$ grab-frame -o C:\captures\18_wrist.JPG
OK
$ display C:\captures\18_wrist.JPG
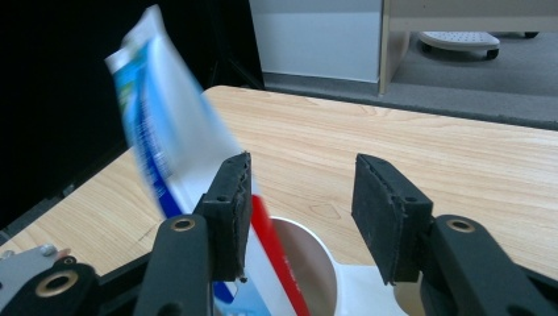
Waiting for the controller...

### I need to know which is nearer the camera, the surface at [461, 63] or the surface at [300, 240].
The surface at [300, 240]

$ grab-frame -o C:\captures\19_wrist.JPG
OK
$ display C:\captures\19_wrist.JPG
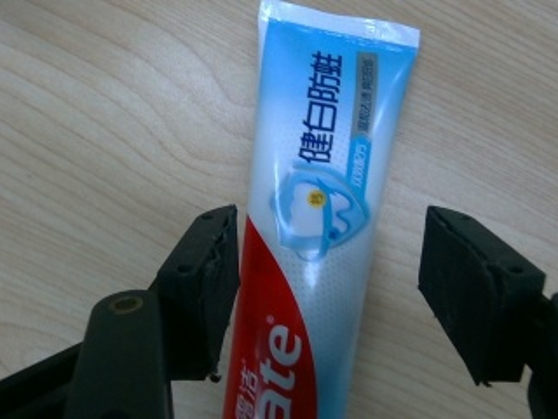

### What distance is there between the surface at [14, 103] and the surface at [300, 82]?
Approx. 10.9 cm

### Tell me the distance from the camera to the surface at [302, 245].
Approx. 11.4 cm

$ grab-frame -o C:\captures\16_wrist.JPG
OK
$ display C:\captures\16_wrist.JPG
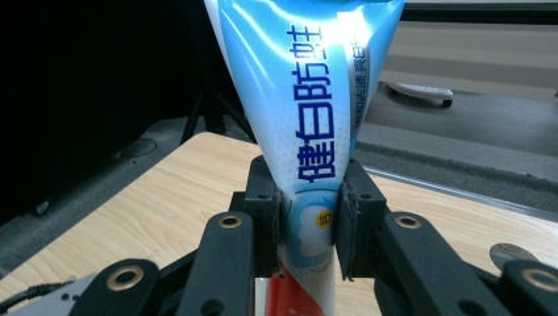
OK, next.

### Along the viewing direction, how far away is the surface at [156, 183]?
Approx. 49.3 cm

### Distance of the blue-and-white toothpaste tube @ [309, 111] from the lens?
Approx. 7.7 cm

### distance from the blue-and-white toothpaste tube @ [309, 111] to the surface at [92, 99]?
Approx. 155.5 cm

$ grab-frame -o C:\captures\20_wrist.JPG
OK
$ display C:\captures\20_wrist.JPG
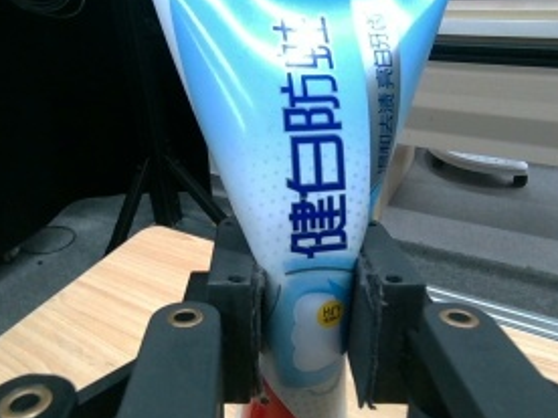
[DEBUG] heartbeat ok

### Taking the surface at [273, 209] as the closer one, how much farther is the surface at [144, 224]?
Approx. 169.3 cm

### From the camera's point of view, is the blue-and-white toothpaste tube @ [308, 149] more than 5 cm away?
Yep

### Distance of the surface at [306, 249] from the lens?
Approx. 8.2 cm

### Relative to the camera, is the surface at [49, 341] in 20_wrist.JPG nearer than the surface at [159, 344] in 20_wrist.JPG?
Nope

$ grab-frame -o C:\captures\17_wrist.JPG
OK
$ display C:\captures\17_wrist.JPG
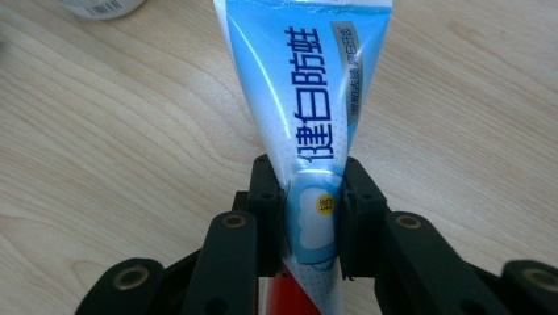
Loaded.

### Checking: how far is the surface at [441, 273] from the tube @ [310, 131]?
Approx. 4.5 cm

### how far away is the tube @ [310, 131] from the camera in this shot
Approx. 7.9 cm

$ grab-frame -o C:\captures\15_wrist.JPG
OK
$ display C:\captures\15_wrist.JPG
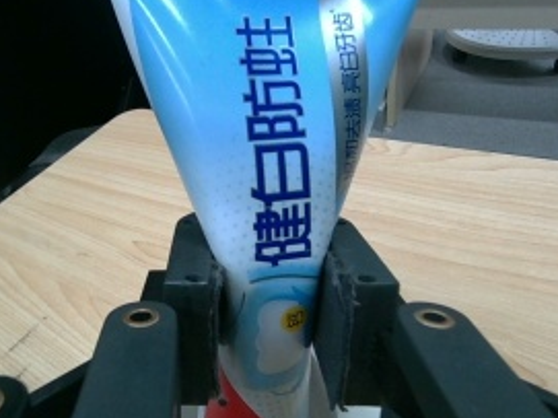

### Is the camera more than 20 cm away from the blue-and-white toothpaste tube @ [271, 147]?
Nope

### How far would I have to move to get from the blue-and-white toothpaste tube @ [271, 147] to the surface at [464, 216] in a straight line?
Approx. 26.1 cm

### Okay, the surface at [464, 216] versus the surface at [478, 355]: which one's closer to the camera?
The surface at [478, 355]

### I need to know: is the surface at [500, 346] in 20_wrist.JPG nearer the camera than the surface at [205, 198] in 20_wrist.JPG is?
Yep

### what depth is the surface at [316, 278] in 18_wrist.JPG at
Approx. 15.0 cm

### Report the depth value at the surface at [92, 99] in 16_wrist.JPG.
Approx. 133.3 cm

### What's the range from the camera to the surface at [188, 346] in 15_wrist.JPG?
Approx. 7.7 cm

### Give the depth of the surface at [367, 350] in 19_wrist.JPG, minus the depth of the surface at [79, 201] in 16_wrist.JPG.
-125.6 cm

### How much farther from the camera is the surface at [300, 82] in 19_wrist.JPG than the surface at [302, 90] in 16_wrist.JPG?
4.9 cm

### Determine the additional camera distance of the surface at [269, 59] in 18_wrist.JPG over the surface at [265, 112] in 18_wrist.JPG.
Approx. 133.5 cm

